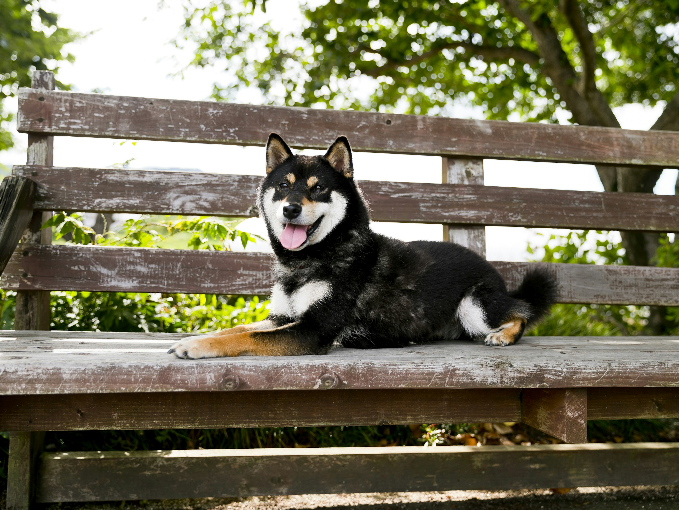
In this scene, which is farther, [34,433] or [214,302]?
[214,302]

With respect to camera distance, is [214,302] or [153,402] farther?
[214,302]

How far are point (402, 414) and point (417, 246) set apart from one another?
99cm

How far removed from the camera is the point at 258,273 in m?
3.24

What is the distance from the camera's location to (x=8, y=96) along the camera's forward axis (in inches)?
394

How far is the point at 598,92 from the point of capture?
5650 mm

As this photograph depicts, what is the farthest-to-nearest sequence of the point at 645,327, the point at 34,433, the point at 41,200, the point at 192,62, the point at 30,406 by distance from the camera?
the point at 192,62 → the point at 645,327 → the point at 41,200 → the point at 34,433 → the point at 30,406

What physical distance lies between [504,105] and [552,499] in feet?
19.4

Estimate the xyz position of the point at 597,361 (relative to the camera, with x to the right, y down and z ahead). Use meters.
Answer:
(0.93, 0.38, 1.90)

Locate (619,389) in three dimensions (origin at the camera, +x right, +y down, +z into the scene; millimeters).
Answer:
(1138, 546, 2135)

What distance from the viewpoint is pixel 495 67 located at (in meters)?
8.15

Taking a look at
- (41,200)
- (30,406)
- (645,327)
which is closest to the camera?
(30,406)

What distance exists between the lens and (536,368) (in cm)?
184

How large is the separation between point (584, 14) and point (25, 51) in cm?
881

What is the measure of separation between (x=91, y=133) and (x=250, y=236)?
3.68 feet

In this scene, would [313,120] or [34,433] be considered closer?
[34,433]

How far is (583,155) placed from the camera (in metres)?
3.53

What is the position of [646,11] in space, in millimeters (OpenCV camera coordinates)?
(4648, -3686, 7974)

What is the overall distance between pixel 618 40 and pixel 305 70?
4.40m

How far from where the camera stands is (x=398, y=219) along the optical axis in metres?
3.36

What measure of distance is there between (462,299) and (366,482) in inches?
41.6

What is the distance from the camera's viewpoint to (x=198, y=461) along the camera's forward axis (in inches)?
100

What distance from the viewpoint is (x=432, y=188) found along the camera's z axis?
3372 mm
